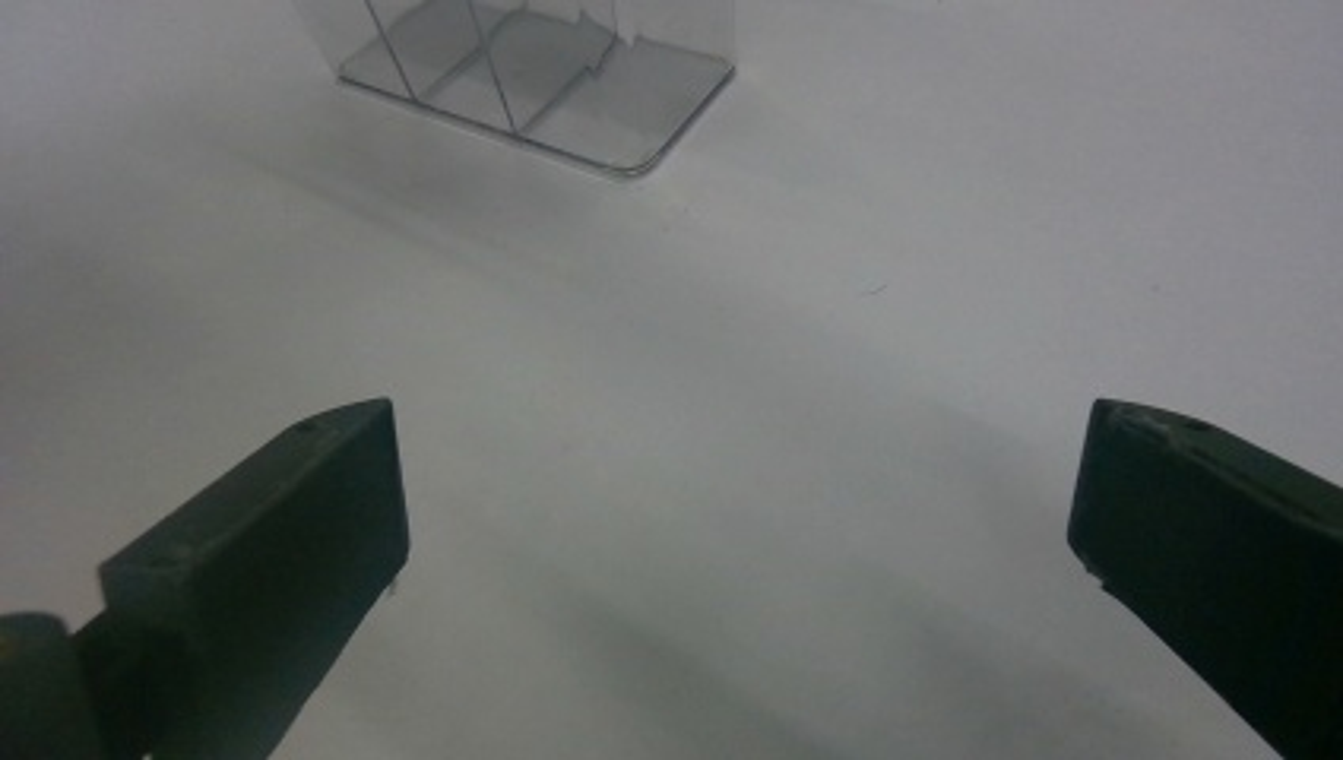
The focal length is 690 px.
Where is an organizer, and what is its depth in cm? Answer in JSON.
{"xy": [584, 77], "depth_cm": 21.7}
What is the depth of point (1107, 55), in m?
0.197
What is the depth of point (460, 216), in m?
0.190
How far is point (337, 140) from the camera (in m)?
0.216
